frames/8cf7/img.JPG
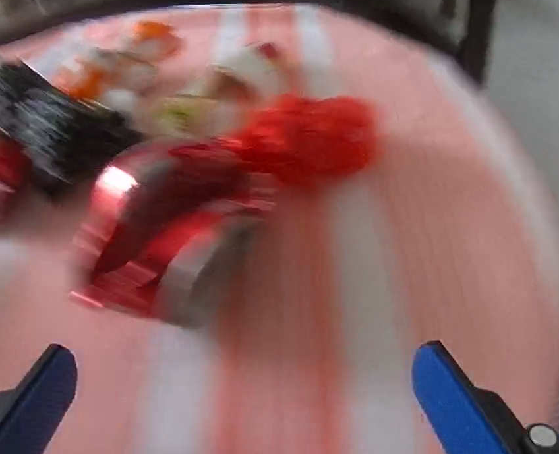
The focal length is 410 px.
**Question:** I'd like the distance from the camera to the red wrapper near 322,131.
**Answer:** approximately 20.3 cm

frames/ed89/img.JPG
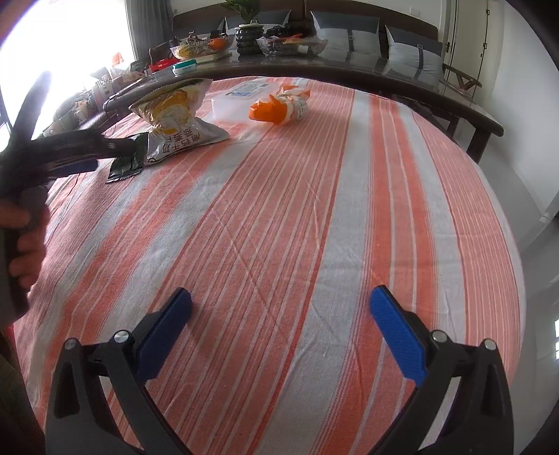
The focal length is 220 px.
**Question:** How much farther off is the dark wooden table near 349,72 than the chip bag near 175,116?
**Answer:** approximately 20.5 cm

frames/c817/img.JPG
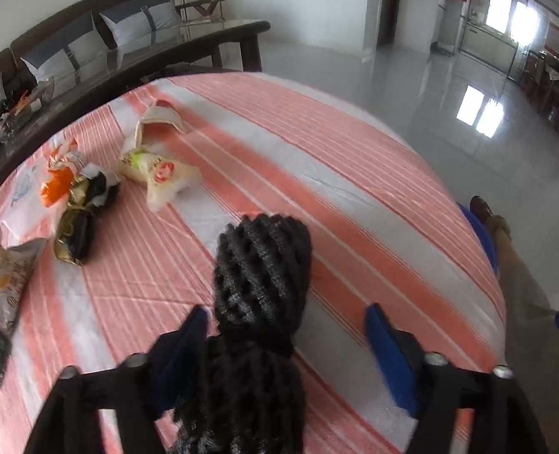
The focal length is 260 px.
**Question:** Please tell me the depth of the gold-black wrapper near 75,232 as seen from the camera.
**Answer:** approximately 13.9 cm

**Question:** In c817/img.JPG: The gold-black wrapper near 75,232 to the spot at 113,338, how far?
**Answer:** approximately 8.1 cm

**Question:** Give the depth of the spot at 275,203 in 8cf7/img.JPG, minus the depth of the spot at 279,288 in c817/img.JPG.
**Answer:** 11.6 cm

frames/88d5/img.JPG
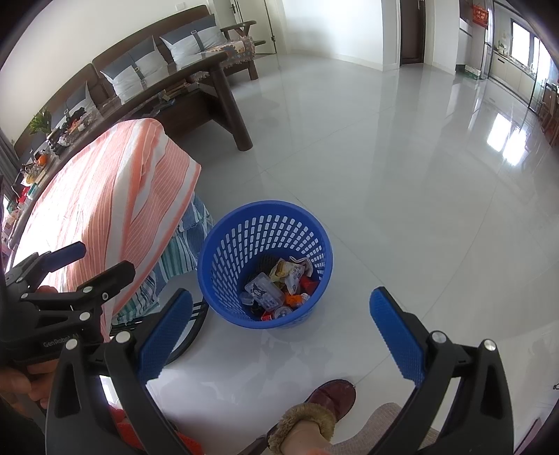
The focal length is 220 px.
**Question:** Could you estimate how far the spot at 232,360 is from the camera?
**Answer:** approximately 46.4 cm

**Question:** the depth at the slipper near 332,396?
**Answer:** approximately 36.5 cm

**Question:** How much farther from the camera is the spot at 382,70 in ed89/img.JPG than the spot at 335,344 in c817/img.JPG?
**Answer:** 31.6 cm

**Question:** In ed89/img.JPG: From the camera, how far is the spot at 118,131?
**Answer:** approximately 27.6 cm

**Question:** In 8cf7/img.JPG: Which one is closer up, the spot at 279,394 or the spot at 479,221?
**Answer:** the spot at 279,394

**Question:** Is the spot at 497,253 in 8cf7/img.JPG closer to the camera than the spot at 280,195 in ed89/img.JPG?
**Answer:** no

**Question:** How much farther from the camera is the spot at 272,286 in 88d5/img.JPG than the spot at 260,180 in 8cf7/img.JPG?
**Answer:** 25.3 cm

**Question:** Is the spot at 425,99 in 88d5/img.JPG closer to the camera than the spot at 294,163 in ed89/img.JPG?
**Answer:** no

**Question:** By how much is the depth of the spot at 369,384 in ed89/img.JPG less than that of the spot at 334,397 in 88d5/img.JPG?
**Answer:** 28.2 cm

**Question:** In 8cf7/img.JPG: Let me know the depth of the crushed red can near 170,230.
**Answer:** approximately 15.4 cm

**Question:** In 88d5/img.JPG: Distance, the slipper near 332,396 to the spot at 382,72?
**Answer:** approximately 233.3 cm

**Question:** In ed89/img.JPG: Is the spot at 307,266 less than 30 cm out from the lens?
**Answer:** yes

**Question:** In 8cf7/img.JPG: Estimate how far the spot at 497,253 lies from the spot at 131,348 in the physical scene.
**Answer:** approximately 17.7 cm

